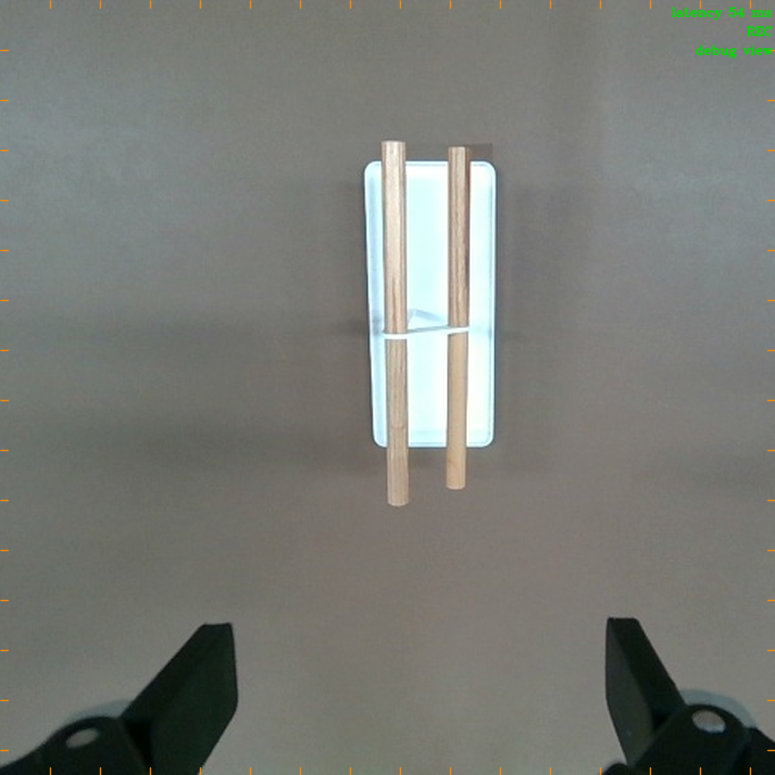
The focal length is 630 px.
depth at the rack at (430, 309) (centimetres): 51.5
